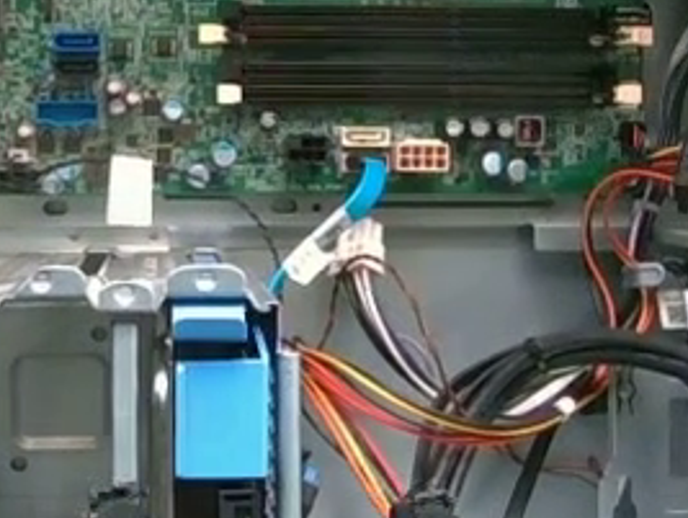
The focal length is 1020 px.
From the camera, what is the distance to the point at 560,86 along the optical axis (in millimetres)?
373

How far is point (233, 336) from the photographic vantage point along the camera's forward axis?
221mm

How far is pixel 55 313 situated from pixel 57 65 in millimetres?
91

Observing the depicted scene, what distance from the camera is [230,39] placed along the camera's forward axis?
0.343 m

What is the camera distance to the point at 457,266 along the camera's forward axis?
0.392 meters

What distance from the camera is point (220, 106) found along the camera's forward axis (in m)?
0.356

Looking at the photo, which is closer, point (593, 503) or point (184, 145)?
point (184, 145)

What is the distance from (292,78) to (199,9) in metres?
0.041

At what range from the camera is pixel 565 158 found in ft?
1.253

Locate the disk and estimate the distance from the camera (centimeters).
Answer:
(222, 470), 22.9 centimeters

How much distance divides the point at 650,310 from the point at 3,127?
231 mm

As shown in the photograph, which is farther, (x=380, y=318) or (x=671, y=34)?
(x=671, y=34)

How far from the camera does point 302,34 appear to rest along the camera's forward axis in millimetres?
355

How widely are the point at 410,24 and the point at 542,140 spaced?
0.062 meters

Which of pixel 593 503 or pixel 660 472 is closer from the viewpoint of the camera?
pixel 660 472

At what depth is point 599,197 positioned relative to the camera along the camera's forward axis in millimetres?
385

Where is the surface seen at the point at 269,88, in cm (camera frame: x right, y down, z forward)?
(-2.6, -6.0, 35.5)

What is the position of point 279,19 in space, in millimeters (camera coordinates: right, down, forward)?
(-23, -84, 353)
